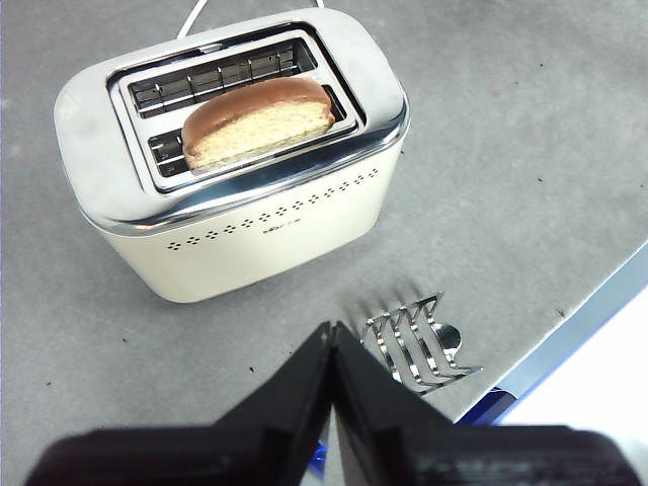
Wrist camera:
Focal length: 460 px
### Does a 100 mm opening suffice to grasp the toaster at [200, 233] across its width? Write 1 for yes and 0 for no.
0

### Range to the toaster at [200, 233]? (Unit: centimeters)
32 cm

